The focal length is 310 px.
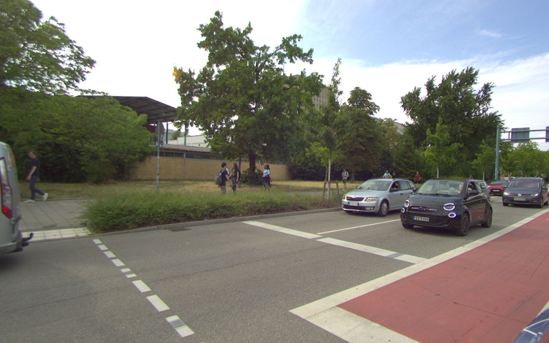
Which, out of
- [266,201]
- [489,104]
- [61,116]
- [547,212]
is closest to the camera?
[266,201]

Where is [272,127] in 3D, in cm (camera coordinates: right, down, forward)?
(-8, -262, 1944)

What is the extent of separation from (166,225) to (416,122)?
164 feet

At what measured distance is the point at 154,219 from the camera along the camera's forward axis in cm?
882

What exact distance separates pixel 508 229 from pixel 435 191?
2.40 metres

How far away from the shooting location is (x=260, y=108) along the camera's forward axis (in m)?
18.8

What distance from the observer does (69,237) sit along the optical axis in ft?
23.8

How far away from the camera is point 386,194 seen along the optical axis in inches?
473

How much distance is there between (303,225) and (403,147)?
41407 mm

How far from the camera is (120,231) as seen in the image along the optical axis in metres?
7.92

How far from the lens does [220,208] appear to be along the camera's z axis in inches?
399

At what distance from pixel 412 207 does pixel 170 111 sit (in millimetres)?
45813

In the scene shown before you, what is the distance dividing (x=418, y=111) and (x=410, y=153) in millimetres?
10573

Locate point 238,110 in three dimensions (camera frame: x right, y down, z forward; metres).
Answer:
(-2.20, -3.63, 19.53)

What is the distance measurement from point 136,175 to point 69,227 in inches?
799

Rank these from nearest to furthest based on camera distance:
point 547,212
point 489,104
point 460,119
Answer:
point 547,212 < point 460,119 < point 489,104

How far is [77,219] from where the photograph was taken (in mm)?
8861

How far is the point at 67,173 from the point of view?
67.0ft

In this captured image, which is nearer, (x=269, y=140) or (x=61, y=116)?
(x=61, y=116)

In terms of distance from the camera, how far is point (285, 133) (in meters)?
19.6

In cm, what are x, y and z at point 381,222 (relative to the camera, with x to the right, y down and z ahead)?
(345, 158, 1005)

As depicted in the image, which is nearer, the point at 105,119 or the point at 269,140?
the point at 105,119

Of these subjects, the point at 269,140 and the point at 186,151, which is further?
the point at 186,151
